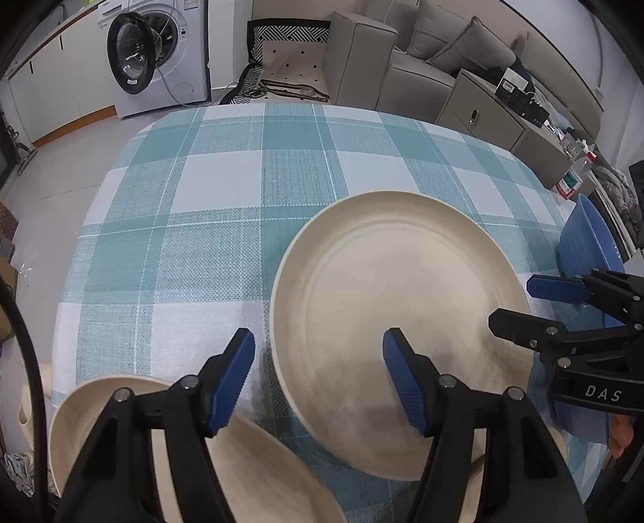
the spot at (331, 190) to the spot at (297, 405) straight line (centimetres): 17
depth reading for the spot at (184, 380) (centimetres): 7
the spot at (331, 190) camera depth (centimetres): 21
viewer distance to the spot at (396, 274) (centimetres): 17
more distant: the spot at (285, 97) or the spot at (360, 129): spot at (285, 97)
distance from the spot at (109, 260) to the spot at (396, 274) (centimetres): 22
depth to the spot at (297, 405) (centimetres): 10
